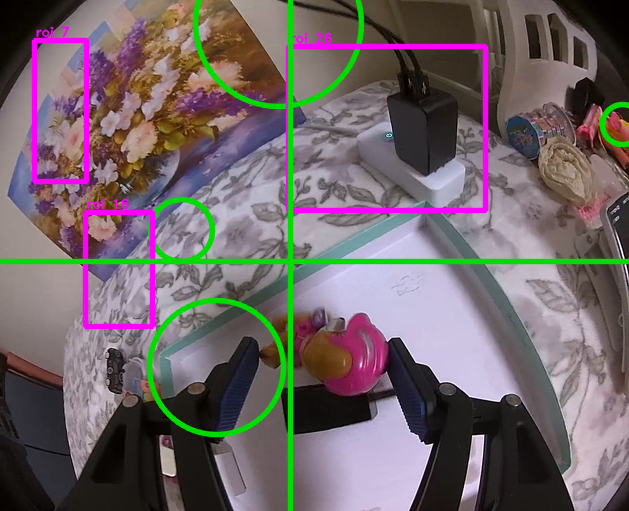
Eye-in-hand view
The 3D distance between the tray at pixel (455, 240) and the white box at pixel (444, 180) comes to 6 centimeters.
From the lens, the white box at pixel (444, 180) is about 17 centimeters away.
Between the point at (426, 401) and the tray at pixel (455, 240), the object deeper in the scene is the tray at pixel (455, 240).
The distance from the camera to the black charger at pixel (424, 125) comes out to 13 centimeters.
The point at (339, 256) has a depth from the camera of 18 centimeters.
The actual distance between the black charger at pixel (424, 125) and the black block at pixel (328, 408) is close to 19 centimeters.
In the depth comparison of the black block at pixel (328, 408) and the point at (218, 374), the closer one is the point at (218, 374).
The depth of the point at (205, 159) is 33 centimeters.
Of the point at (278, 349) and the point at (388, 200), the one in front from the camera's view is the point at (278, 349).
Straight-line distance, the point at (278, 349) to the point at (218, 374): 5 centimeters.
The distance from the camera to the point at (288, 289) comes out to 19 centimeters.
